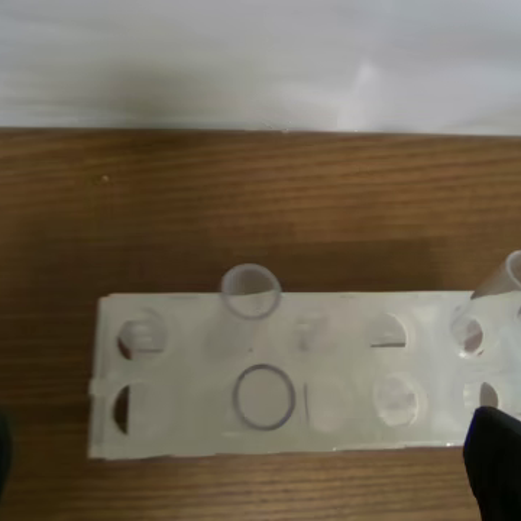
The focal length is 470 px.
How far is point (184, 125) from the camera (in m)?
0.299
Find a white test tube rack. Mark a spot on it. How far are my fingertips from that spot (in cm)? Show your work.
Where the fingertips would meet: pixel (235, 435), depth ≈ 9.6 cm
White test tube rack: pixel (345, 413), depth ≈ 15.7 cm
Forward = object depth - fingertip depth = 15.7 - 9.6 = 6.1 cm
Right of the fingertips ≈ 3.7 cm
Down from the fingertips ≈ 1.5 cm
Distance = √(forward² + right² + down²) = √(6.1² + 3.7² + 1.5²) = 7.3 cm
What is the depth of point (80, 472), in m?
0.225
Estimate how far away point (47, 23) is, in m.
0.229
